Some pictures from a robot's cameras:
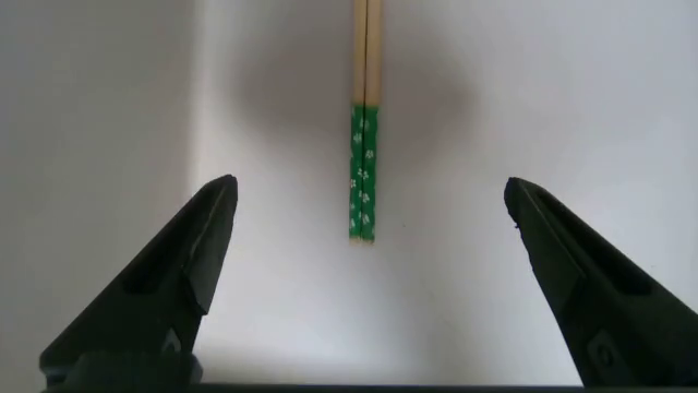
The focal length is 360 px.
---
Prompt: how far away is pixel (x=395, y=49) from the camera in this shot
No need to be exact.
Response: 192 mm

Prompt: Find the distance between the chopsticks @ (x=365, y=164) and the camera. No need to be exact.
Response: 202 mm

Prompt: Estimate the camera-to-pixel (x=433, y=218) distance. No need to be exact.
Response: 206 mm

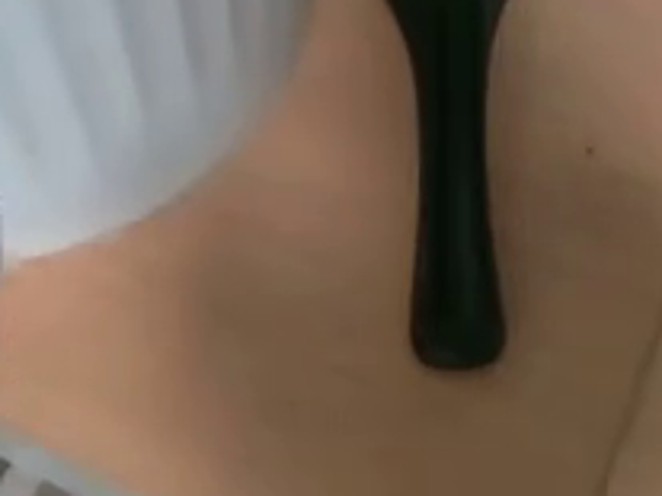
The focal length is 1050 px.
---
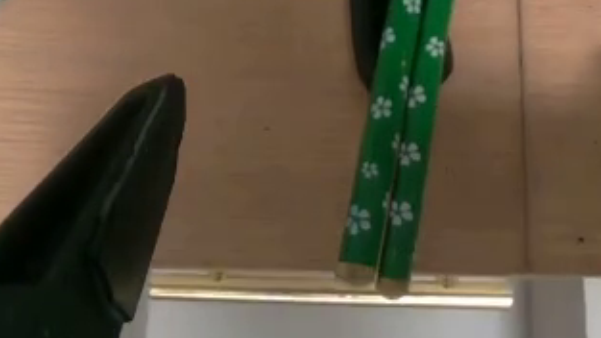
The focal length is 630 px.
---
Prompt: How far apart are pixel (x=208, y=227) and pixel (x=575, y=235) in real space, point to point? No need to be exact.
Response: 86 mm

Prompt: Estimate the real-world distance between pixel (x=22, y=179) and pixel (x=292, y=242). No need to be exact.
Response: 66 mm

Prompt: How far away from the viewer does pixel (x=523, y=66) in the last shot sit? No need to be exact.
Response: 155 mm

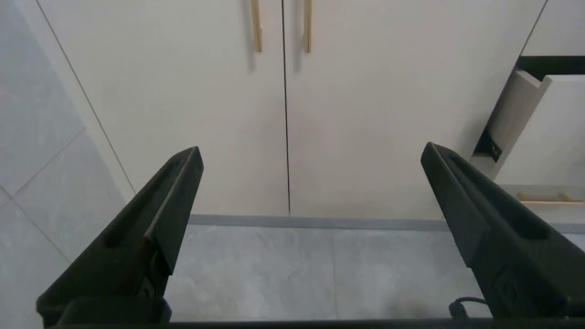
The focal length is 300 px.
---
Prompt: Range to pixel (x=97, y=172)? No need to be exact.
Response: 665 mm

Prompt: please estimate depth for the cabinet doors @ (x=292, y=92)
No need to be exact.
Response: 560 mm

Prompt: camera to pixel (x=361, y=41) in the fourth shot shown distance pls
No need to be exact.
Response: 493 mm

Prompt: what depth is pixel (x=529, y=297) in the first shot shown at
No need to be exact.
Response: 208 mm

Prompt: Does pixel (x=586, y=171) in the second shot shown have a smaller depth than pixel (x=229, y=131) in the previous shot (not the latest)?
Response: No

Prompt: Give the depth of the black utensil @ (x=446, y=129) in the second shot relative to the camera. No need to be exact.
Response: 258 mm

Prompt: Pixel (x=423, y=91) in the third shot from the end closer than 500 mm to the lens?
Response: Yes

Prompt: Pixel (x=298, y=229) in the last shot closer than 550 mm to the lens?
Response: No

